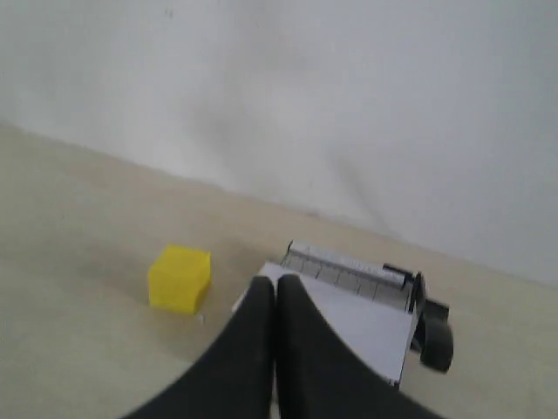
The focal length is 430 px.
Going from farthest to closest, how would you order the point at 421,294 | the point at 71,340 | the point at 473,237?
the point at 473,237 > the point at 421,294 > the point at 71,340

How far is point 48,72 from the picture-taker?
2.901ft

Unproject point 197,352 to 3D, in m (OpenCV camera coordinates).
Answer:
(-0.094, 0.190, 0.508)

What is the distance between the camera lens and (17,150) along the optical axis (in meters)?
0.923

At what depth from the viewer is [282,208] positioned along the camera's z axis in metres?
0.800

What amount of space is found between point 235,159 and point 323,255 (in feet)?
0.916

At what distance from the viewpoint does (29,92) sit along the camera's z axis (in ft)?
3.070

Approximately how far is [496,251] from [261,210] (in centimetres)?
39.3

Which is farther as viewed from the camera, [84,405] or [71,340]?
[71,340]

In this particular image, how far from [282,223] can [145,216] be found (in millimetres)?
238

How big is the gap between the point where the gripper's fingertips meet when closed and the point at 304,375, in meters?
0.049

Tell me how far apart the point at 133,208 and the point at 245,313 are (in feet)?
2.346

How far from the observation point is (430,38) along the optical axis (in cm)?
57.4

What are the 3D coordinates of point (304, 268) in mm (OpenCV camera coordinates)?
(37, 107, 593)

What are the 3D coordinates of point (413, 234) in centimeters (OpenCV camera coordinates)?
(22.9, 7.3, 72.5)

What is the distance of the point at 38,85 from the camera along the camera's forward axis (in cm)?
91.3

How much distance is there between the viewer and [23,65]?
0.902 m

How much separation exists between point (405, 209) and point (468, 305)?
17.4cm

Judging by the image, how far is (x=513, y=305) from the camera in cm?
61.8

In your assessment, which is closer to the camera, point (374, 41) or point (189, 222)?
point (374, 41)

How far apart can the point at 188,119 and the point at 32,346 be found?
17.60 inches

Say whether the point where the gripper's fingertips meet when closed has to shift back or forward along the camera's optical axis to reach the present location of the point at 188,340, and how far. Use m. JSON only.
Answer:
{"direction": "forward", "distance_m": 0.402}

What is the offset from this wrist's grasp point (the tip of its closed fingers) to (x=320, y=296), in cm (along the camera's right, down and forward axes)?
(5.5, 10.3, 42.8)

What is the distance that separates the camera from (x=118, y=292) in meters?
0.583

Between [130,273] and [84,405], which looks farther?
[130,273]

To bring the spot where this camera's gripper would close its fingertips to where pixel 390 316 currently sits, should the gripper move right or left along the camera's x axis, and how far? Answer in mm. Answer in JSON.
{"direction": "right", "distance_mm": 138}

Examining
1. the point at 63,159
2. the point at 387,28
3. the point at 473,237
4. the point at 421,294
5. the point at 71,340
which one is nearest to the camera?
the point at 71,340
